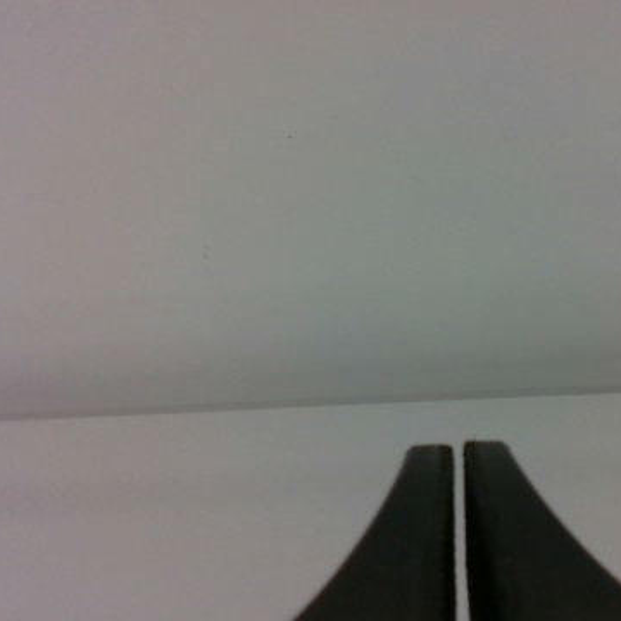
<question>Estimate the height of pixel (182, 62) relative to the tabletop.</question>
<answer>Its height is 10.2 inches.</answer>
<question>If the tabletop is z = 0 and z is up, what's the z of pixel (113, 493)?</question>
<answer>Its height is 0.0 inches.</answer>
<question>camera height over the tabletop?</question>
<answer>The camera is at 11.8 inches.</answer>
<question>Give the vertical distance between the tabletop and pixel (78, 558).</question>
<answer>Its height is 0.0 inches.</answer>
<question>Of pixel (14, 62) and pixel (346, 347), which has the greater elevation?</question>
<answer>It's pixel (14, 62).</answer>
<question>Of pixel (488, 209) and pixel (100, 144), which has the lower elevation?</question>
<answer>Pixel (488, 209) is lower.</answer>
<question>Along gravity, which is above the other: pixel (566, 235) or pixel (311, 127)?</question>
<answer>It's pixel (311, 127).</answer>
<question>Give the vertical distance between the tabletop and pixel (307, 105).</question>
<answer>Its height is 8.8 inches.</answer>
